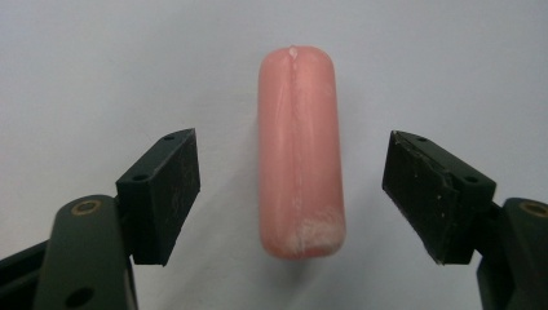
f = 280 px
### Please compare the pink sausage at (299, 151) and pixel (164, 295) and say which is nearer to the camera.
Comparing the pink sausage at (299, 151) with pixel (164, 295), the nearer to the camera is the pink sausage at (299, 151).

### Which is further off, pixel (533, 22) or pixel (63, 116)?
In this photo, of pixel (533, 22) and pixel (63, 116), the more distant one is pixel (533, 22).

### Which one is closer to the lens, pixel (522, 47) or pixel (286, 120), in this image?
In the comparison between pixel (522, 47) and pixel (286, 120), the closer to the camera is pixel (286, 120).

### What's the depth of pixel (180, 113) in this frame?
The scene depth at pixel (180, 113) is 15.3 cm.

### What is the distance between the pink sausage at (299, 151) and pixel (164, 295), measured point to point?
Measured point to point, the pink sausage at (299, 151) and pixel (164, 295) are 9.8 cm apart.

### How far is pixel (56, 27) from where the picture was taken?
Pixel (56, 27) appears at a camera distance of 16.1 cm.

